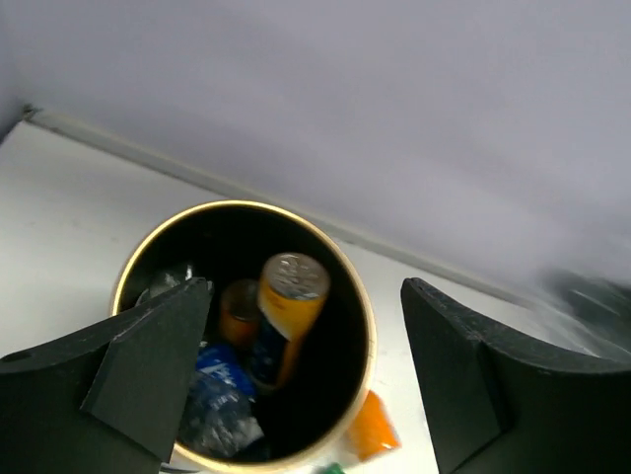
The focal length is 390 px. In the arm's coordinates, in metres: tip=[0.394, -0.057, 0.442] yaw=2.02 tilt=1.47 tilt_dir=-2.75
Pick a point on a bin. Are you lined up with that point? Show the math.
Bin: at (229, 237)
Spot straight below the gripper: (156, 422)
Gap right in the picture: about 0.011 m
Gap up in the picture: about 0.146 m
Picture right, in the arm's axes = (cos(yaw), sin(yaw)) = (cos(2.02), sin(2.02)) = (-0.434, 0.901)
Picture up, in the arm's axes = (-sin(yaw), cos(yaw)) = (-0.901, -0.434)
Move = gap right * picture right + gap up * picture up = 0.011 * (-0.434, 0.901) + 0.146 * (-0.901, -0.434) = (-0.136, -0.053) m
Goal = tip + move = (0.394, -0.057) + (-0.136, -0.053) = (0.258, -0.110) m
Distance to move = sqrt((-0.136)^2 + (-0.053)^2) = 0.146 m
Lined up (within 0.02 m)? 0.146 >= 0.02, so no
